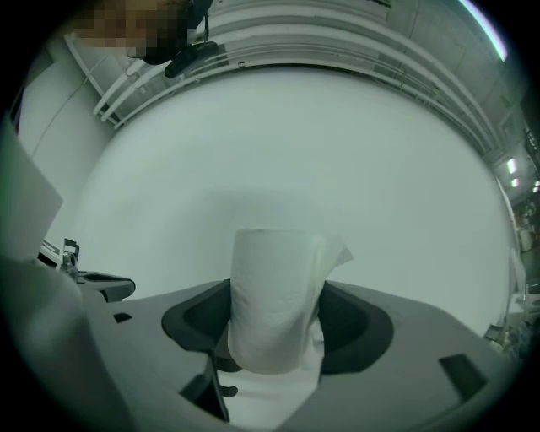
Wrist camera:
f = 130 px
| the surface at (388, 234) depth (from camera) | 7.7in |
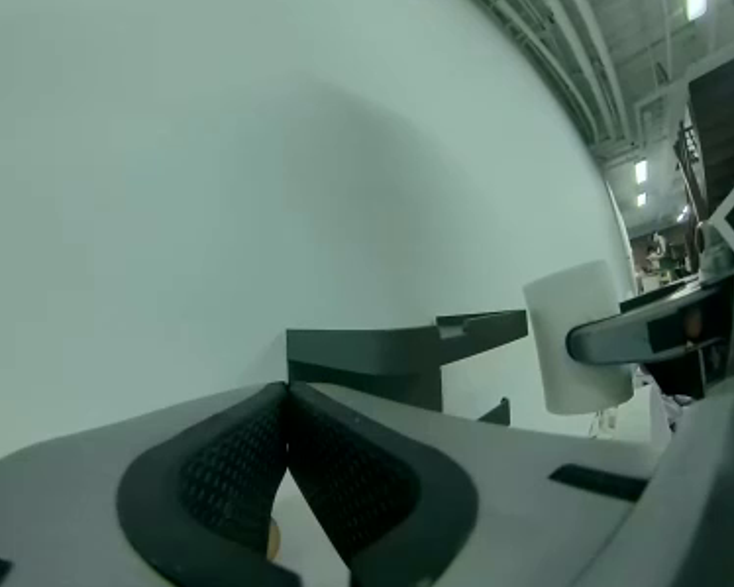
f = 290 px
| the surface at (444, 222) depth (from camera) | 14.0in |
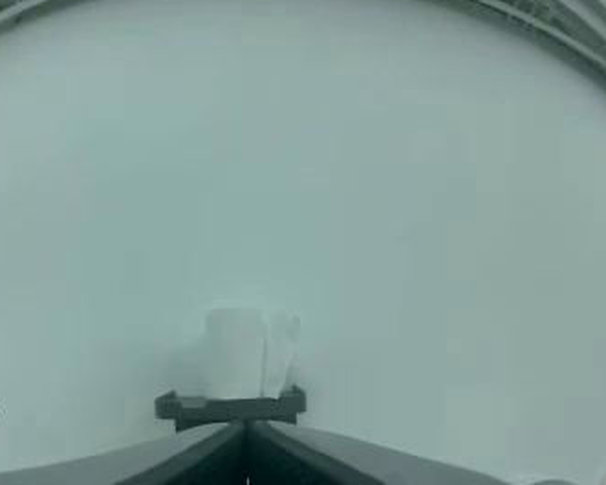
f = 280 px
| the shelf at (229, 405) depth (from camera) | 9.9in |
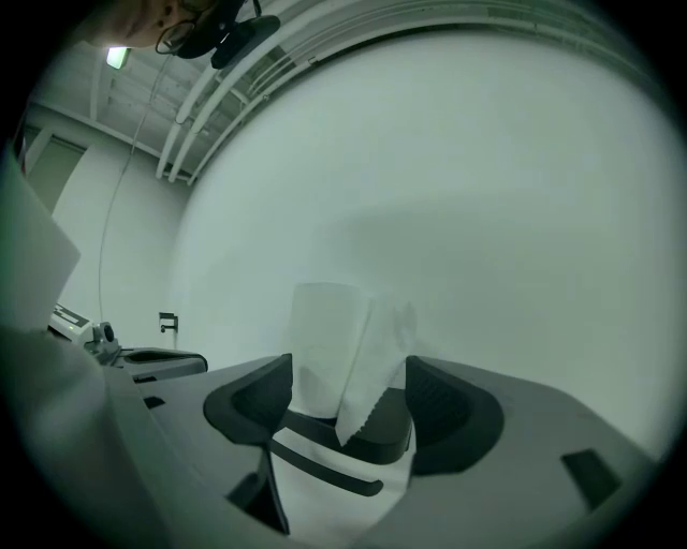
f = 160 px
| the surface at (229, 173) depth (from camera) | 22.5in |
